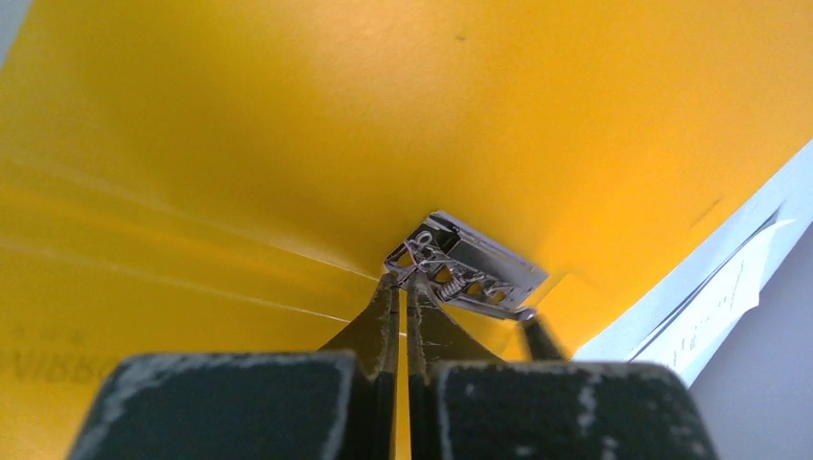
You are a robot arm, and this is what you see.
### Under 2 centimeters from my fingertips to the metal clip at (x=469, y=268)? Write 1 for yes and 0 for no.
0

